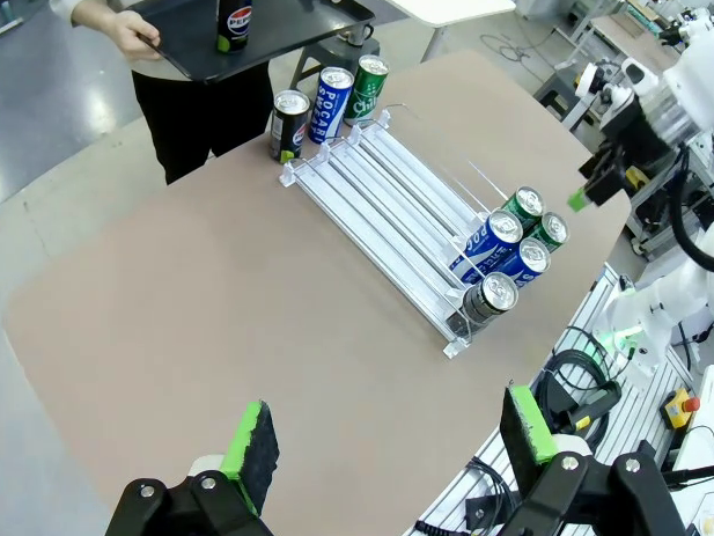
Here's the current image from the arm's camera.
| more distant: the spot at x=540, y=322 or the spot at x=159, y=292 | spot at x=540, y=322 |
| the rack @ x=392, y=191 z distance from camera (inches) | 26.9 |
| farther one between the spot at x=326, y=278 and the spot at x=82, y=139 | spot at x=82, y=139 |
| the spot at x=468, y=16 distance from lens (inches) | 43.5 |
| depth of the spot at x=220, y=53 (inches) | 22.6 |
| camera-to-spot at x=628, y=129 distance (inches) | 16.4 |
